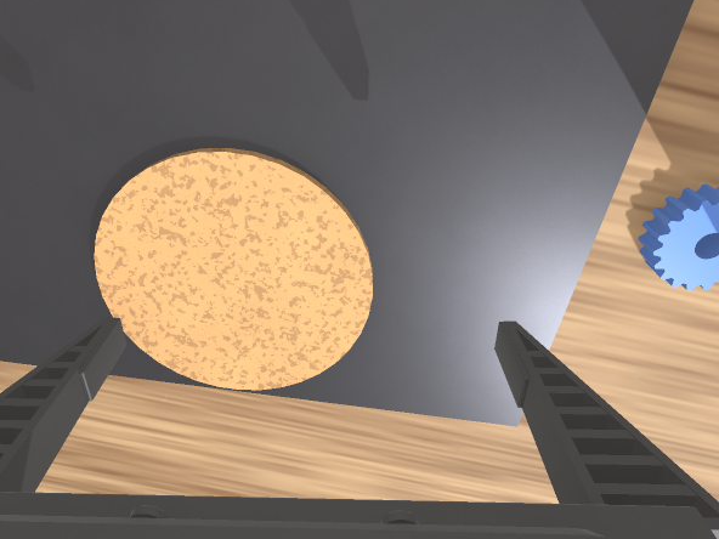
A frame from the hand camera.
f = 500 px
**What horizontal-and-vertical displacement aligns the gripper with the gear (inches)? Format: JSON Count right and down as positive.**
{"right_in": 4.5, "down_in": -0.3}

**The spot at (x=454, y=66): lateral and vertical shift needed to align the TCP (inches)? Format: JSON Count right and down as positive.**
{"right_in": 1.6, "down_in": -2.2}

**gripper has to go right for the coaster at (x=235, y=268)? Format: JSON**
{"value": false}

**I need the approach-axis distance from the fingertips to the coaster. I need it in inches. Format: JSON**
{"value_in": 2.0}

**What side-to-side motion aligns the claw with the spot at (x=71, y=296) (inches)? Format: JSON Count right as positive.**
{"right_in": -3.8}

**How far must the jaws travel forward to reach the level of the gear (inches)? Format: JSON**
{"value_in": 1.7}

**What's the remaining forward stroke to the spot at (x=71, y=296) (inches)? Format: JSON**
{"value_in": 2.3}

